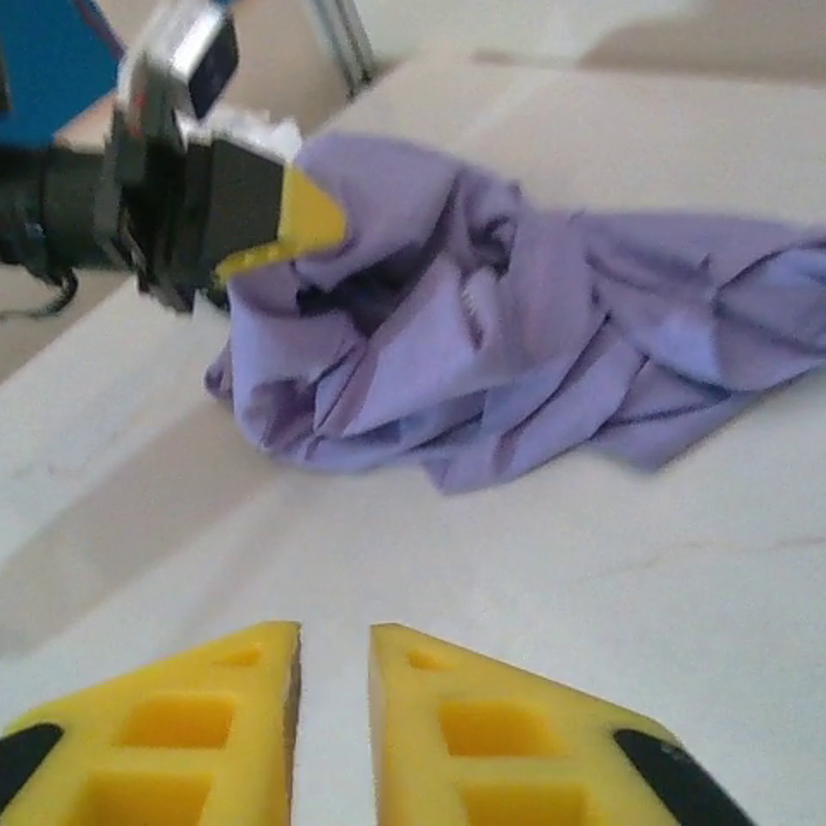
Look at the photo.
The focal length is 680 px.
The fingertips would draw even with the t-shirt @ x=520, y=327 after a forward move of 25.6 centimetres.
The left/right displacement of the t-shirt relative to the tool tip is 9.4 centimetres to the right.
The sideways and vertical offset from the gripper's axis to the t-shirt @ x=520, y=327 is 9.4 centimetres to the right and 4.2 centimetres down.
